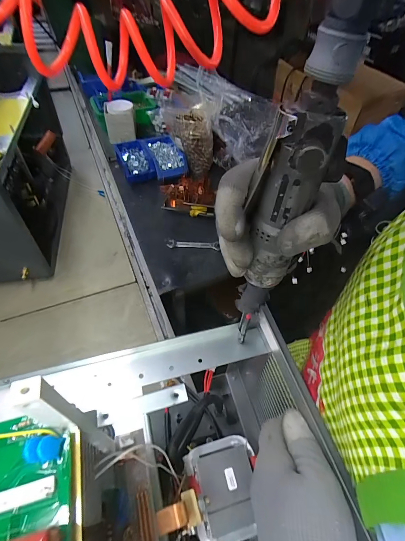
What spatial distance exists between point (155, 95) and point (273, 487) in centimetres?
139.3

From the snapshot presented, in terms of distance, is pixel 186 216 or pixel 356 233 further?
pixel 186 216

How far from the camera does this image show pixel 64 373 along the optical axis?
32.2 cm

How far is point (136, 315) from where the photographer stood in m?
0.679

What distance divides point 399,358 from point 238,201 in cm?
13.6

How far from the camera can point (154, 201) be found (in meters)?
0.924

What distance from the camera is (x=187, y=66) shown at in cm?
154.8

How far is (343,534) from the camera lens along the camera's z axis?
17.4 cm

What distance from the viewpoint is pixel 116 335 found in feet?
2.034

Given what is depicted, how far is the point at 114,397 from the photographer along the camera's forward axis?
313mm

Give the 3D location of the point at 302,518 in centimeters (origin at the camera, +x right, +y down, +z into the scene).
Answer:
(6.4, 15.8, 18.2)

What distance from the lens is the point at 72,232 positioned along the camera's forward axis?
0.855 m

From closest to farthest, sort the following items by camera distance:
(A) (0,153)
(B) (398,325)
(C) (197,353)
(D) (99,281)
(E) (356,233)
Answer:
(B) (398,325) → (E) (356,233) → (C) (197,353) → (A) (0,153) → (D) (99,281)

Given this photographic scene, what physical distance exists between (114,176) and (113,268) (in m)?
0.396

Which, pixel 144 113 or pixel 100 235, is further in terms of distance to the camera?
pixel 144 113

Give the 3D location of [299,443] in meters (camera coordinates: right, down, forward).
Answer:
(0.077, 0.137, 0.225)

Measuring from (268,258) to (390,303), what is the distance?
0.291ft

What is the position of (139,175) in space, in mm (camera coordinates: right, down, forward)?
(-213, -320, 960)

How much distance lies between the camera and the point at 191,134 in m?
0.914

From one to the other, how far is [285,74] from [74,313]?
1.674 metres

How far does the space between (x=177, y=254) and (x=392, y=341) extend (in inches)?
26.26

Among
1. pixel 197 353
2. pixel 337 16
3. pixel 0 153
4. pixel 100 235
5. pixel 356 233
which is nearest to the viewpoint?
pixel 337 16

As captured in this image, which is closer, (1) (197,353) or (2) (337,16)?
(2) (337,16)
